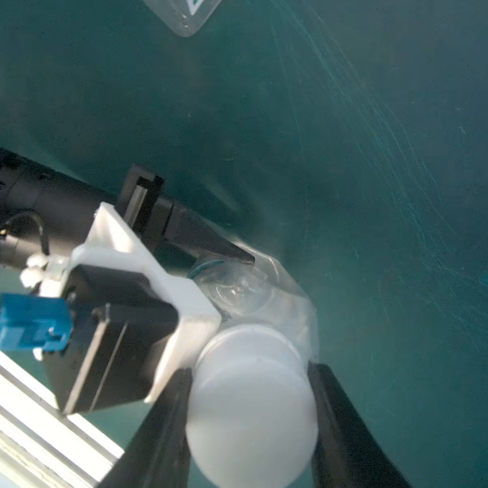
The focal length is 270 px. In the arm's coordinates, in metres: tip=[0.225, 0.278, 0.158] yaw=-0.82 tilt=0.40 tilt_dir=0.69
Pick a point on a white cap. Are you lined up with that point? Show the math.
White cap: pixel (251, 429)
Going straight down, the gripper lands at: (241, 385)
Error right in the image ≈ 0.003 m
Error up in the image ≈ -0.004 m
Image right, in the arm's axes = (cos(yaw), sin(yaw)) = (cos(-0.82), sin(-0.82)) = (0.682, -0.731)
Image up, in the arm's axes = (-sin(yaw), cos(yaw)) = (0.731, 0.682)
Move = error right × image right + error up × image up = 0.003 × (0.682, -0.731) + (-0.004) × (0.731, 0.682) = (-0.001, -0.005) m
Target = tip + move = (0.225, 0.278) + (-0.001, -0.005) = (0.224, 0.273) m
Distance to move = √((-0.001)² + (-0.005)²) = 0.005 m
Lined up (within 0.02 m)? 0.005 < 0.02, so yes
